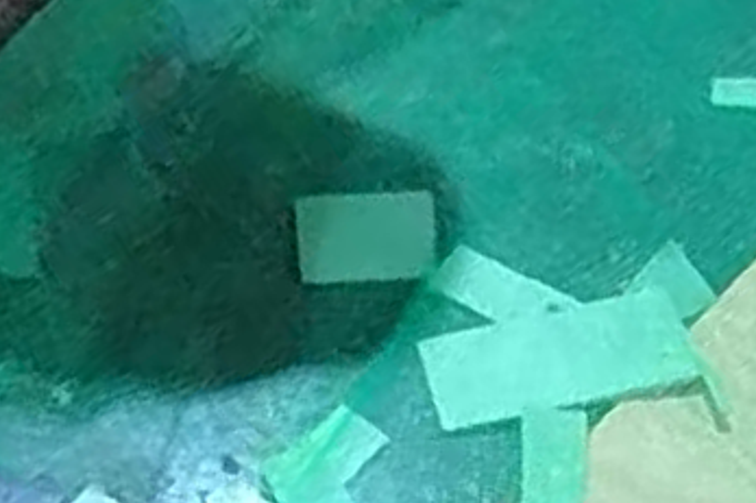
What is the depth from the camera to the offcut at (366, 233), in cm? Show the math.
Opposite edges: (296, 242), (437, 234)
Actual size parallel to the image plane ≈ 5.6 cm
Size in the image = √((437 - 296)² + (242 - 234)²) = 141 px
Focal length ≈ 1420 px
Distance = focal length × actual size / size in the image = 1420 × 5.6 / 141 = 56.4 cm
